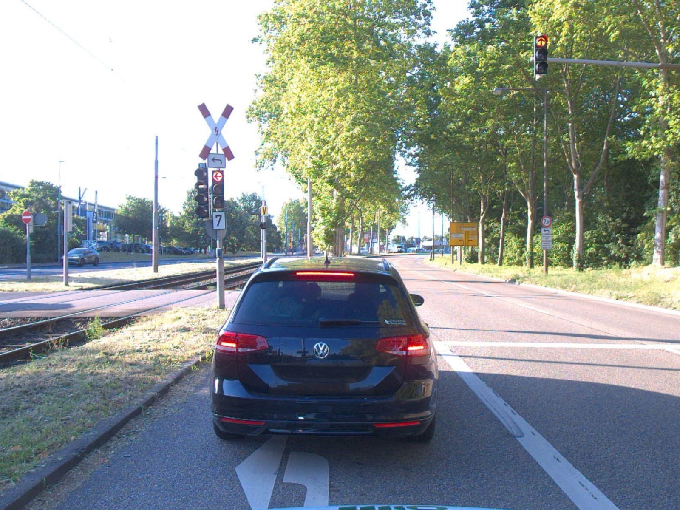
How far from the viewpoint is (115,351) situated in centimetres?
953

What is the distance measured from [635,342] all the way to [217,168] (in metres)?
9.27

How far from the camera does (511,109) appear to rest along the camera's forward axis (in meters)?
49.8

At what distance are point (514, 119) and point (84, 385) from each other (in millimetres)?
45087

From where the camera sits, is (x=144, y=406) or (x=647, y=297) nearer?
(x=144, y=406)

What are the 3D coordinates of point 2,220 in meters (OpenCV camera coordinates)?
(-33.85, -3.28, 69.70)

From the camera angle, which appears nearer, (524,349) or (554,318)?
(524,349)

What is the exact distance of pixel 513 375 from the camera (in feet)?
28.4

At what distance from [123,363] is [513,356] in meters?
5.48

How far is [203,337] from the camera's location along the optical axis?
436 inches

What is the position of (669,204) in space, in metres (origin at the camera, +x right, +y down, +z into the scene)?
(17.34, -2.55, 35.73)

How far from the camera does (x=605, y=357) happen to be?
1027cm

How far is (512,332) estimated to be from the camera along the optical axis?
13.3 m

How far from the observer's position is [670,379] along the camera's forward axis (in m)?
8.45

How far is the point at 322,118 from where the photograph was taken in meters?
36.5

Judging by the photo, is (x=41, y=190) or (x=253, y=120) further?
(x=41, y=190)

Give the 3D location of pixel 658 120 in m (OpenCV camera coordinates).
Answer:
(14.19, -5.71, 30.24)

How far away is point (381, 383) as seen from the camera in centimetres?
475

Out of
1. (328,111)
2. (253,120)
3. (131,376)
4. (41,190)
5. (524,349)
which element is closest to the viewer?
(131,376)

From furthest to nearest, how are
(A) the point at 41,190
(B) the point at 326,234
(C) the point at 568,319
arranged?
1. (A) the point at 41,190
2. (B) the point at 326,234
3. (C) the point at 568,319

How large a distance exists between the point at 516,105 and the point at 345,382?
157ft

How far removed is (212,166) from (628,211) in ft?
138

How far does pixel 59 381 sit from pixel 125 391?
3.09 ft
